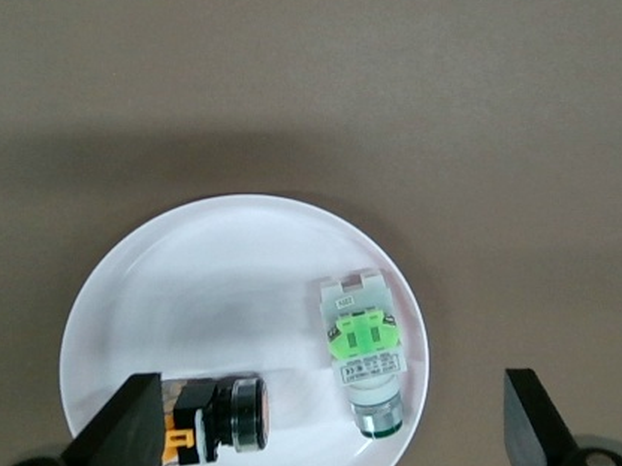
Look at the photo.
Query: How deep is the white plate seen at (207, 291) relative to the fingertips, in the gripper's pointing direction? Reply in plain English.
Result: Roughly 13.7 centimeters.
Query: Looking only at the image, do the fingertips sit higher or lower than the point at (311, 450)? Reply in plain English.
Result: In the image, the fingertips appear higher than the point at (311, 450).
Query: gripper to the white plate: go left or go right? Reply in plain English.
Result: Left, judging by the image.
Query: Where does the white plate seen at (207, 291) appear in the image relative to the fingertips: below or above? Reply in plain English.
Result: The white plate seen at (207, 291) appears above the fingertips in the image.
